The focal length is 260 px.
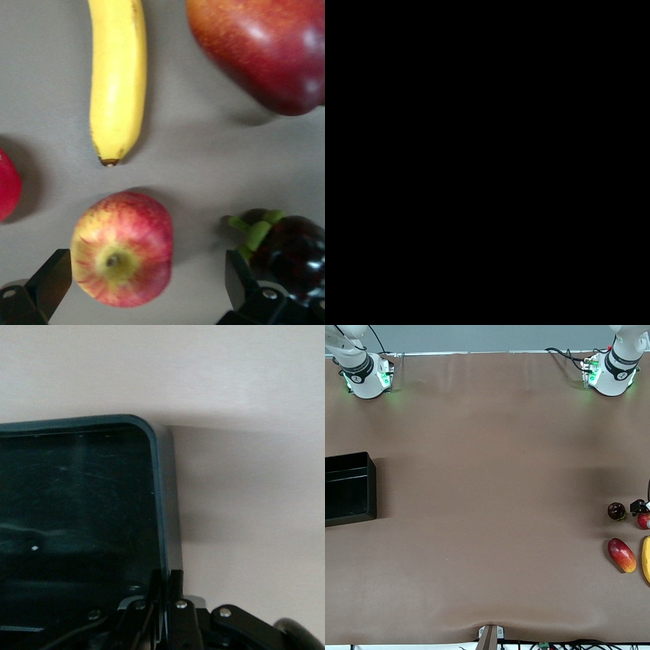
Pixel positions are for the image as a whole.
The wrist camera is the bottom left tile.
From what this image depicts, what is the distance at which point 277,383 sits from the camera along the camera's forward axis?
19.9 centimetres

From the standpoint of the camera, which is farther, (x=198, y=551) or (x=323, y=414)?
(x=198, y=551)

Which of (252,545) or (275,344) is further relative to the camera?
(252,545)

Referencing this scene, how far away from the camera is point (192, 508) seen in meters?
0.243

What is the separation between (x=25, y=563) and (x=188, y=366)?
0.246 metres

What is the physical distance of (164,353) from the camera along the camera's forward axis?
209 mm

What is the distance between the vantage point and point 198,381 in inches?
8.27

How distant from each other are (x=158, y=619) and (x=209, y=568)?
0.445ft

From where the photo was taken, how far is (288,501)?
0.737ft

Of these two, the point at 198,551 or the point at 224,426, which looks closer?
the point at 224,426

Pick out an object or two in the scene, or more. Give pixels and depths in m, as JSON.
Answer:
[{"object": "box", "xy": [162, 501], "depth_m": 0.137}]

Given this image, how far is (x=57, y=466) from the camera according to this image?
0.799 feet

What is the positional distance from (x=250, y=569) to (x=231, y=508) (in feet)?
0.220

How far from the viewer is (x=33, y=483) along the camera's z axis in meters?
0.252

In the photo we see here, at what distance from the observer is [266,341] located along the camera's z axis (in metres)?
0.193

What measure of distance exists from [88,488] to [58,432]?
0.054 metres

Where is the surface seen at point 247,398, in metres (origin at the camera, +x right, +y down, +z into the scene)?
(0.069, -0.072, 0.207)

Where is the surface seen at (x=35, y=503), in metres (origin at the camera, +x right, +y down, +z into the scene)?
(-0.120, 0.015, 0.258)
